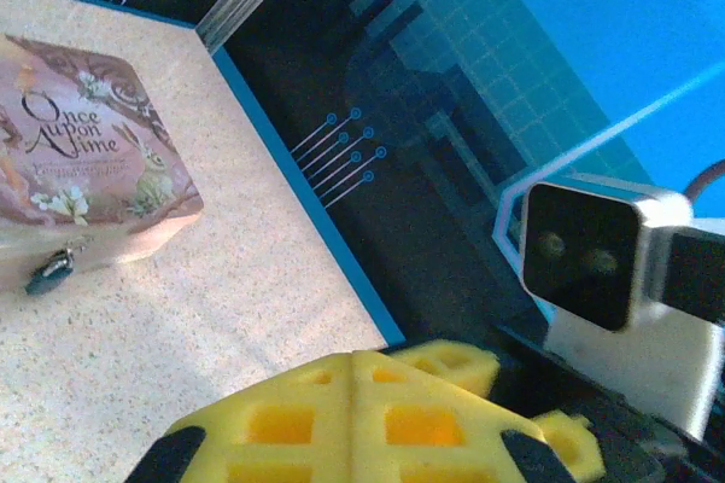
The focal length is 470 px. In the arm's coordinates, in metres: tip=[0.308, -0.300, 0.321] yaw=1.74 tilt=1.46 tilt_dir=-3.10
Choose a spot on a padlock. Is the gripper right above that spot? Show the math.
Padlock: pixel (50, 269)
Spot straight below the gripper: below the picture
Error right in the picture ≈ -0.034 m
Error up in the picture ≈ 0.178 m
Picture right, in the arm's axes = (cos(yaw), sin(yaw)) = (cos(1.74), sin(1.74)) = (-0.168, 0.986)
Picture up, in the arm's axes = (-sin(yaw), cos(yaw)) = (-0.986, -0.168)
Move = error right × picture right + error up × picture up = -0.034 × (-0.168, 0.986) + 0.178 × (-0.986, -0.168) = (-0.170, -0.063) m
Goal = tip + move = (0.308, -0.300) + (-0.170, -0.063) = (0.138, -0.363) m
Length of the move = √((-0.170)² + (-0.063)²) = 0.181 m
Lined up (within 0.02 m)? 0.181 ≥ 0.02, so no
